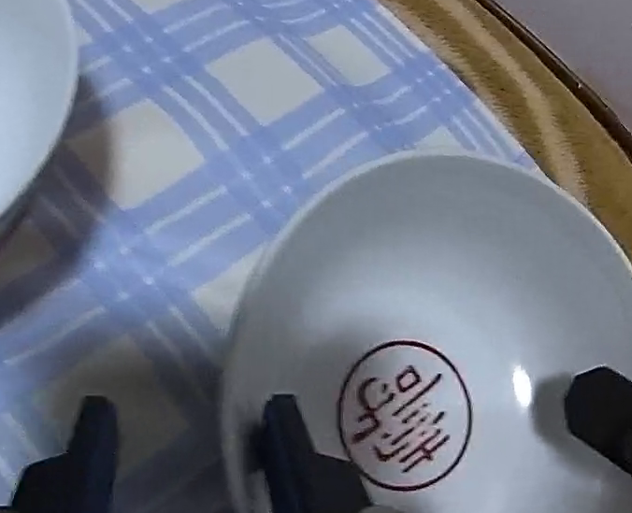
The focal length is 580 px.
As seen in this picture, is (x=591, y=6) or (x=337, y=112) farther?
(x=591, y=6)

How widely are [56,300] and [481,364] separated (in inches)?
4.58

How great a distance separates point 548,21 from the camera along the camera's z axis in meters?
0.89

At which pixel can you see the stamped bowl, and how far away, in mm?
[479,293], 156 mm

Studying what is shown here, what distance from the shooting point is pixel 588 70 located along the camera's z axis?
900mm

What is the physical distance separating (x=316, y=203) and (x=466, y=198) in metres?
0.04

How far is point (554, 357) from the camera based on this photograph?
152 millimetres

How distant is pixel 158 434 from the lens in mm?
128

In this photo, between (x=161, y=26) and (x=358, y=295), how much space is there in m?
0.11

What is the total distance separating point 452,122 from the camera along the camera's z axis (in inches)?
8.72

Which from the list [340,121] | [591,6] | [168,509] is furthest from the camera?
[591,6]

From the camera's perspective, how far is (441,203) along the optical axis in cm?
13.9

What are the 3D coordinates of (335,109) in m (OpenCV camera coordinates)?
(0.007, -0.048, 0.188)

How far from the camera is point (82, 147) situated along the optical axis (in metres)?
0.15

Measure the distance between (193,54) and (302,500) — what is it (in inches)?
5.71

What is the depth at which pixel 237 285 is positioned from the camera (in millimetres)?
150

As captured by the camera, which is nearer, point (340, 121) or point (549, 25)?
point (340, 121)

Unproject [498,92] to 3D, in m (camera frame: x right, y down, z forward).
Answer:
(0.085, -0.073, 0.245)

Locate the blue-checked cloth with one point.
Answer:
(198, 32)
